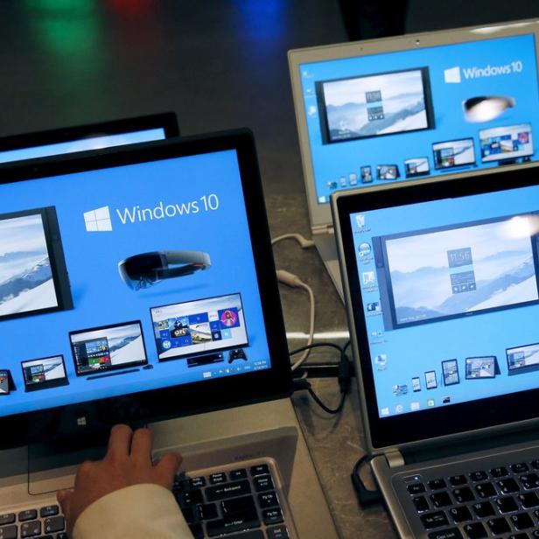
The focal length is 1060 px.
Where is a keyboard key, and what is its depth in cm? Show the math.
Position in the image: (234, 523)
Endpoints: (206, 530), (257, 516)
Size in pixels = √((257 - 206)² + (530 - 516)²) = 53 px
Real size ≈ 3.7 cm
Distance from the camera = focal length · real size / size in pixels = 1060 · 3.7 / 53 = 74.0 cm
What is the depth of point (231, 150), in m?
0.779
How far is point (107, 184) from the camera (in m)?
0.780
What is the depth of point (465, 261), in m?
0.790
